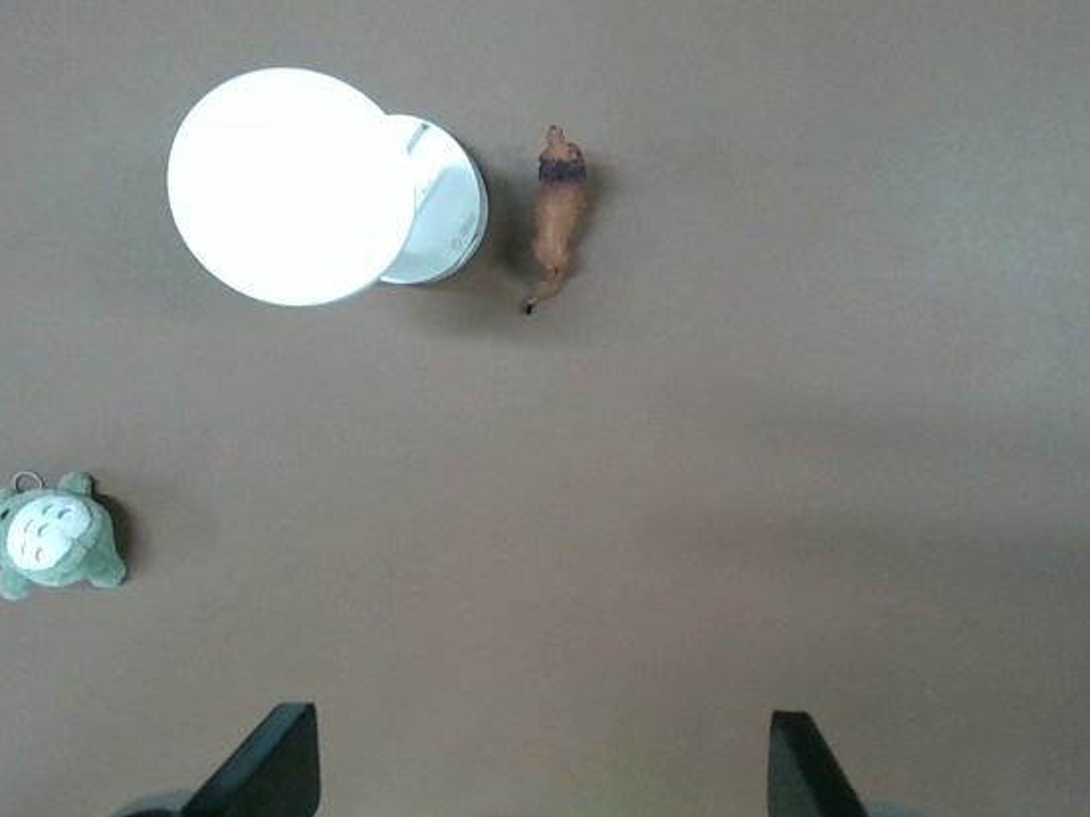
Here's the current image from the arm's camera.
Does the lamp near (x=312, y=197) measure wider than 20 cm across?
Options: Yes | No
No
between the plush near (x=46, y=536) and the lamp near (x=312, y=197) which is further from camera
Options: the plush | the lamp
the plush
